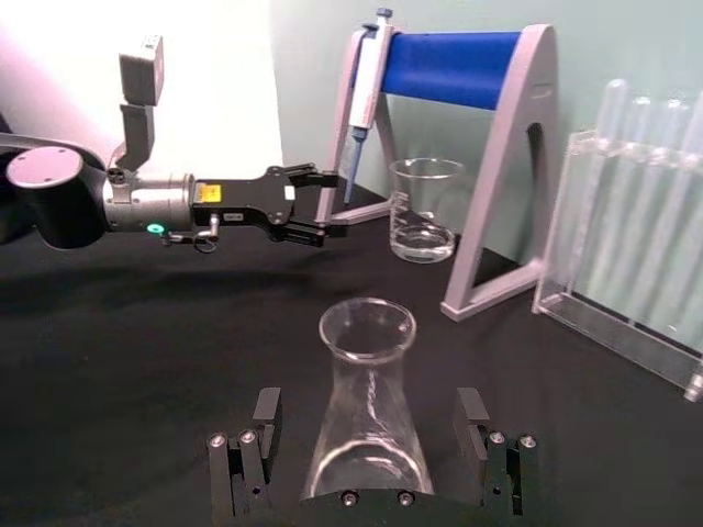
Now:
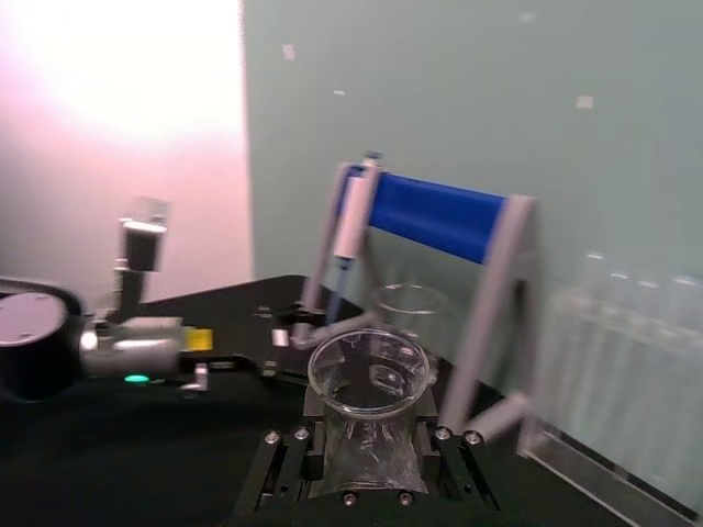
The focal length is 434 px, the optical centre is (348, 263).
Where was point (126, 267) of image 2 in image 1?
[129, 102]
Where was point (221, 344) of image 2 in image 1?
[231, 197]
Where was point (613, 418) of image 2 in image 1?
[632, 272]
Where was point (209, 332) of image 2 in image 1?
[219, 187]
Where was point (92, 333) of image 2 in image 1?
[108, 181]
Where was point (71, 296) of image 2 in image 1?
[93, 155]
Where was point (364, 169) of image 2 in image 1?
[376, 29]
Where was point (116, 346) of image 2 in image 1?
[133, 195]
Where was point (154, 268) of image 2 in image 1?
[156, 103]
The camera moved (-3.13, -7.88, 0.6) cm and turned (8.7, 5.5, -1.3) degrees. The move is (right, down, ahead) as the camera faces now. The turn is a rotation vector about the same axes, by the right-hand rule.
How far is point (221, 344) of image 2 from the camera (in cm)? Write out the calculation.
Same point in image 1: (231, 197)
Lens distortion: small
Without the rotation = (231, 197) rotated by (-8.7, -5.5, 1.3) degrees = (187, 259)
Disparity in y = 259 - 344 = -85 px
Pixels from centre = 259 - 263 = -4 px
Depth = (focal length × move down - pixels from centre × move ahead) / disparity = (434 × (-7.88) - (-4) × 0.6) / (-85) = (-3419.92 - (-2.4)) / (-85) = -3417.52 / (-85) = 40.2 cm
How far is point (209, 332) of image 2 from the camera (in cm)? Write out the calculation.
Same point in image 1: (219, 187)
Lens distortion: small
Without the rotation = (219, 187) rotated by (-8.7, -5.5, 1.3) degrees = (176, 249)
Disparity in y = 249 - 332 = -83 px
Pixels from centre = 249 - 263 = -14 px
Depth = (focal length × move down - pixels from centre × move ahead) / disparity = (434 × (-7.88) - (-14) × 0.6) / (-83) = (-3419.92 - (-8.4)) / (-83) = -3411.52 / (-83) = 41.1 cm
